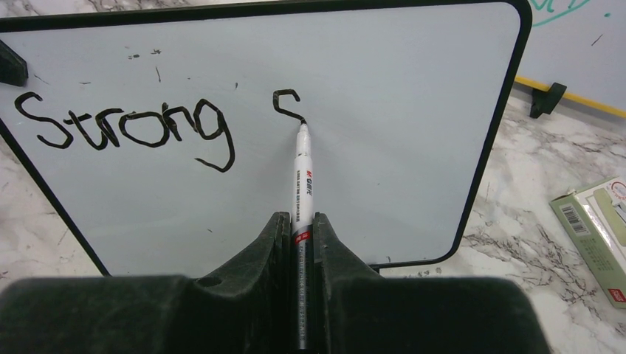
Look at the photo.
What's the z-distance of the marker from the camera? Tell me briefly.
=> About 6.2 in.
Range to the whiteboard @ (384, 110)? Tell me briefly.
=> 7.6 in, roughly.
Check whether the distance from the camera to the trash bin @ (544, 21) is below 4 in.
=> I can't find the trash bin in this picture.
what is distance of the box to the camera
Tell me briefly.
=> Maybe 11.4 in.
